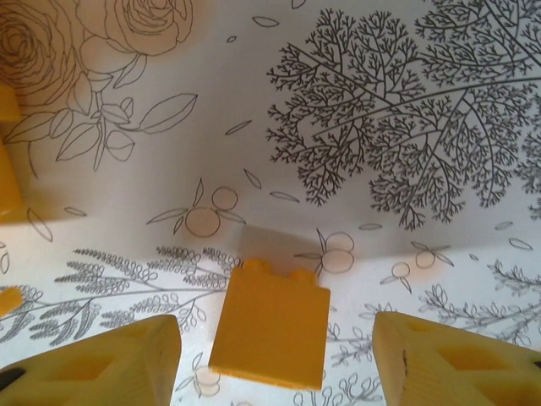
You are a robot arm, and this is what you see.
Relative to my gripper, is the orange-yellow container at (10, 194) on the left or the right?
left
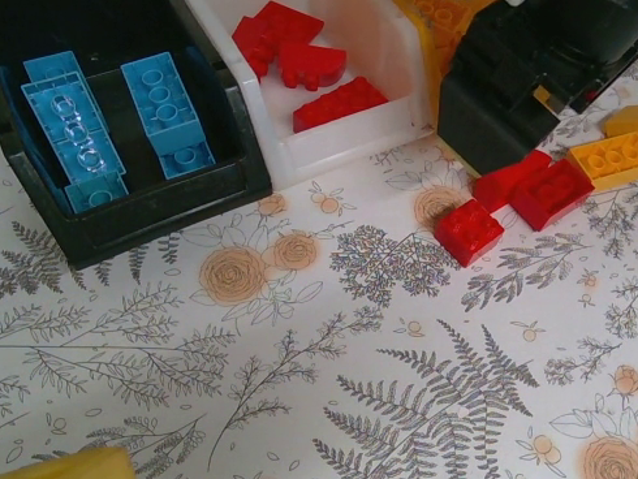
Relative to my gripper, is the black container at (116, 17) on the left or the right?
left
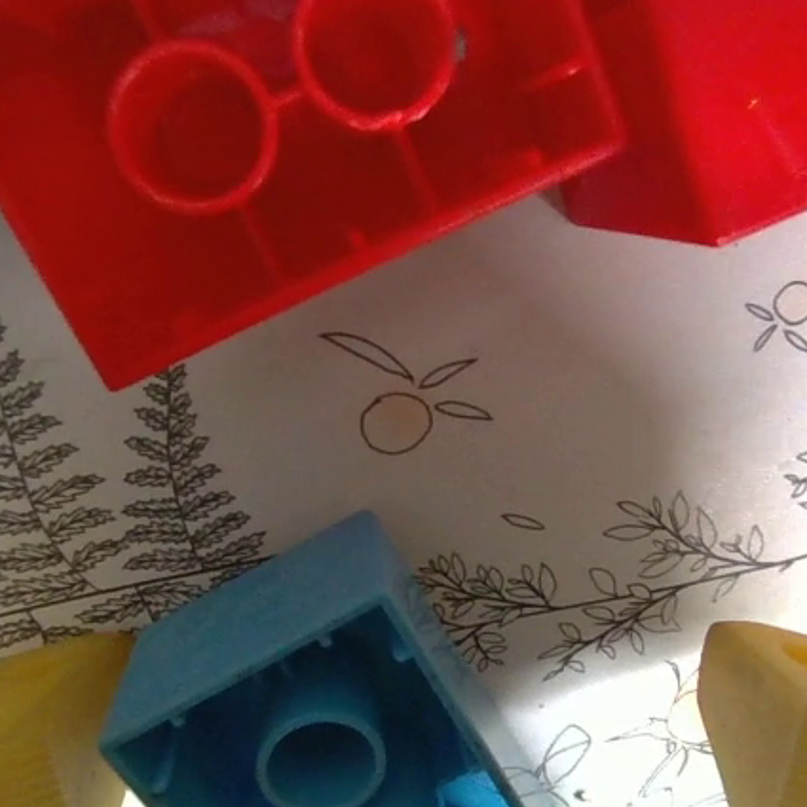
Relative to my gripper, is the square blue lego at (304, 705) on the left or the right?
left
